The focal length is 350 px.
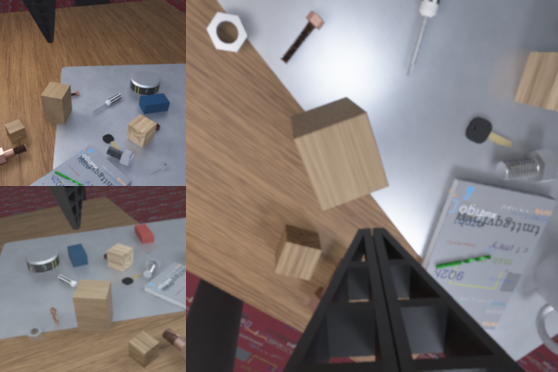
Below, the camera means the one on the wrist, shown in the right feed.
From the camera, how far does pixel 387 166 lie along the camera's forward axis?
35.0 centimetres

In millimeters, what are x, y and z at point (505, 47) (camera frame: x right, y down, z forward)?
(123, -128, 334)

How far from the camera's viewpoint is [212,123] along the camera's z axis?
29.7 centimetres

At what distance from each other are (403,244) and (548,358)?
160.1cm

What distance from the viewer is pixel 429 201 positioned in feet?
1.235

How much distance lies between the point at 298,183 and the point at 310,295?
13.5 cm

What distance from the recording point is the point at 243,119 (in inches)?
11.89

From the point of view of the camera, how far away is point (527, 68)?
1.120 feet

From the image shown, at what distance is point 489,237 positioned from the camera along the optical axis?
1.295ft

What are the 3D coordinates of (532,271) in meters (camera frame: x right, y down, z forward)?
(0.197, 0.106, 0.448)

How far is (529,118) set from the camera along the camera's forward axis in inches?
14.46

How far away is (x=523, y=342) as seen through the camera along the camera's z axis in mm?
494

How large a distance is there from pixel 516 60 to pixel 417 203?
167mm

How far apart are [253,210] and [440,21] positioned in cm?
24.3

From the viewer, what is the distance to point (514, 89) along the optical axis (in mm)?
352

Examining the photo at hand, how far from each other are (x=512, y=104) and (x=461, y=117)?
5.4cm

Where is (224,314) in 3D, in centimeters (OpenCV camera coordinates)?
(-24.1, 20.9, 55.8)
